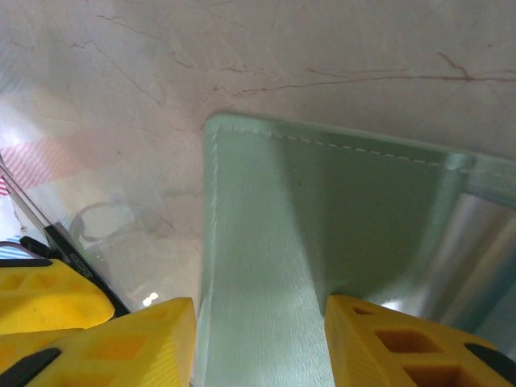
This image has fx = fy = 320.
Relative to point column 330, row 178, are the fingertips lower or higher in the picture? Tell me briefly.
The fingertips are lower in the picture.
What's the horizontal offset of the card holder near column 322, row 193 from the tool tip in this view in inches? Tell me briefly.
About 0.7 inches to the right.
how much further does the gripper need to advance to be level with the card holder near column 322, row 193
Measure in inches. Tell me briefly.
Estimated 0.6 inches.
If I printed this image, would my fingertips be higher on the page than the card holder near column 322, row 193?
No.
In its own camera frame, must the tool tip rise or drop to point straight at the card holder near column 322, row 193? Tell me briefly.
Camera frame says up.
